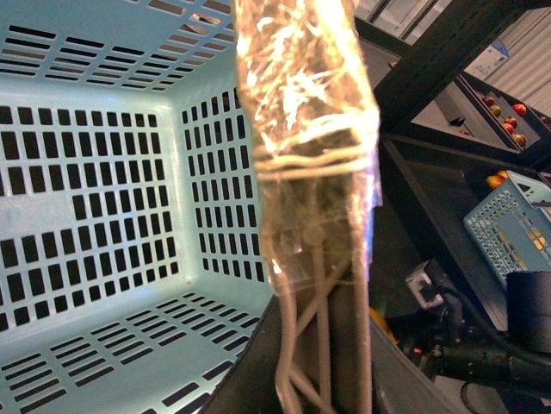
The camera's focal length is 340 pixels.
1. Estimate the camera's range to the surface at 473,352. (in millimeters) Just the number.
347
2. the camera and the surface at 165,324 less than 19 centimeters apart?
no
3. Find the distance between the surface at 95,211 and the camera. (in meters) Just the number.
0.293
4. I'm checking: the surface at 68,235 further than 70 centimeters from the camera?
no
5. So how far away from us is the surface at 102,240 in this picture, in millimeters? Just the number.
295
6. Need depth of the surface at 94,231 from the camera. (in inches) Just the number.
11.5
